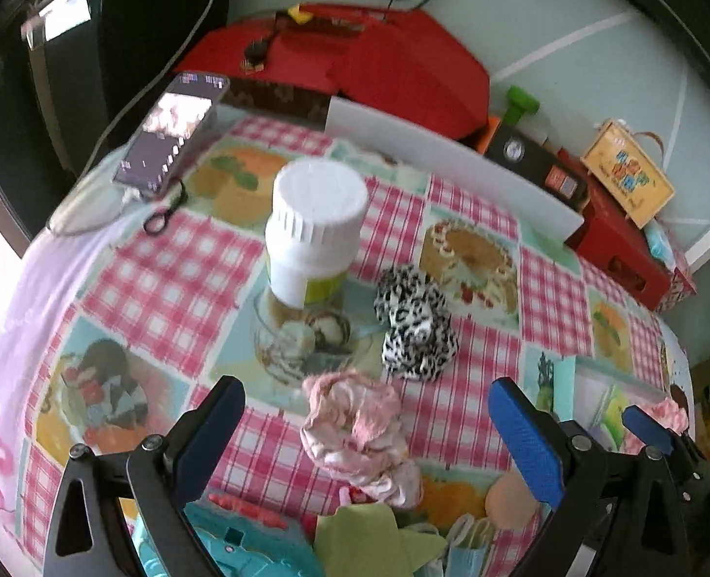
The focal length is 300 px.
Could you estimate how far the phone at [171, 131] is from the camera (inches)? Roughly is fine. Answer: The depth is 9 in.
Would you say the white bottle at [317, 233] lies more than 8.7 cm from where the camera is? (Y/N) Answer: Y
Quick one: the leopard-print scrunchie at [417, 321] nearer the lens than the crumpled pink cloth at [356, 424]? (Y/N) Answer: N
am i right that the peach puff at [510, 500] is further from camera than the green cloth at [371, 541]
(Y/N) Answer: Y
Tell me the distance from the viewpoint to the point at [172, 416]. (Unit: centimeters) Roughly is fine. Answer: About 16 cm from the camera.
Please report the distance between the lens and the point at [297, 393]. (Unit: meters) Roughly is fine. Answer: The depth is 0.19 m.
